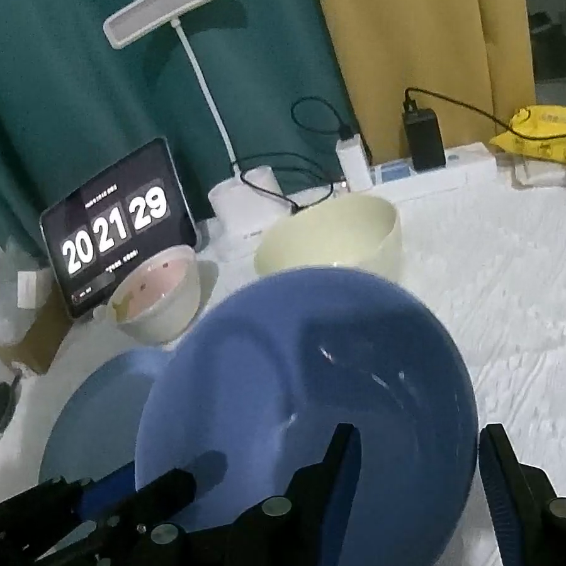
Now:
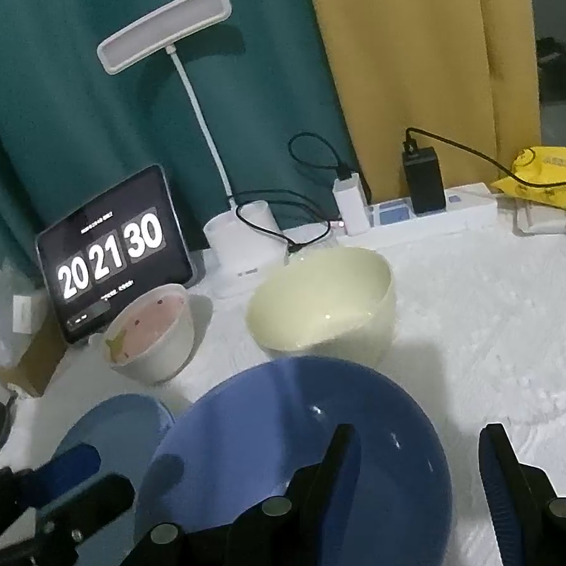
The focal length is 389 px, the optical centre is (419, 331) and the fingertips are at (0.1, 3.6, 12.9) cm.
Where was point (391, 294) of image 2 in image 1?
[395, 238]
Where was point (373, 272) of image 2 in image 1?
[377, 217]
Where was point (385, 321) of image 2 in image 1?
[391, 261]
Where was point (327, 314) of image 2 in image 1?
[333, 262]
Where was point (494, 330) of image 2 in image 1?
[499, 270]
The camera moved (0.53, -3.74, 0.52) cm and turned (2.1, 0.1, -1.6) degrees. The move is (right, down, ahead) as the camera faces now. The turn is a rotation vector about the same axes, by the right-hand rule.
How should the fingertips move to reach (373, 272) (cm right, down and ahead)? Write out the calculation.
Match in image 1: (377, 217)
Lens distortion: too large to triangulate
Depth by eye: about 31.4 cm
Right of the camera = (x - centre x) * depth / focal length = (373 - 419) * 31.4 / 389 = -3.7 cm
Down from the camera = (y - centre y) * depth / focal length = (272 - 331) * 31.4 / 389 = -4.8 cm
From the fingertips = (right, down, depth) - fingertips = (-3.7, -4.8, 31.4) - (0.1, 3.6, 12.9) = (-3.8, -8.4, 18.5) cm
Between the fingers? no
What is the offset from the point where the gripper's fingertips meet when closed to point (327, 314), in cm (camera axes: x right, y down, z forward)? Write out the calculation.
Match in image 1: (333, 262)
Lens distortion: small
Corrected for the turn = (333, 262) rotated by (-2.1, -0.1, 1.6) degrees = (335, 274)
Shift in y = 274 - 314 = -40 px
Pixels from centre = 274 - 331 = -57 px
Depth = (focal length * move down - pixels from centre * move ahead) / shift = (389 * (-3.74) - (-57) * 0.52) / (-40) = (-1454.86 - (-29.64)) / (-40) = -1425.22 / (-40) = 35.6 cm
Right of the camera: about -8.6 cm
Down from the camera: about -1.6 cm
From the fingertips = (right, down, depth) - fingertips = (-8.6, -1.6, 35.6) - (0.1, 3.6, 12.9) = (-8.7, -5.2, 22.7) cm
Between the fingers? no
